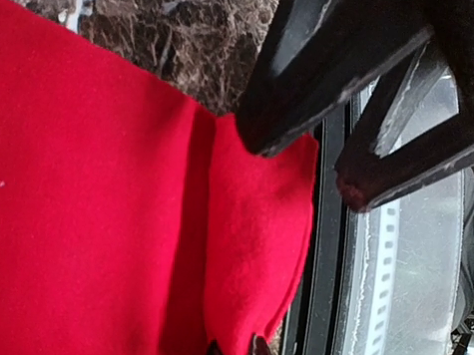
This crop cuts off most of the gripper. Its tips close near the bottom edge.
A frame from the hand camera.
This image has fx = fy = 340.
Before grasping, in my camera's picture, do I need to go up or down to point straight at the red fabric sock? up
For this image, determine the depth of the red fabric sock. 7.5 cm
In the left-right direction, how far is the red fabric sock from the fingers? left 3.1 cm
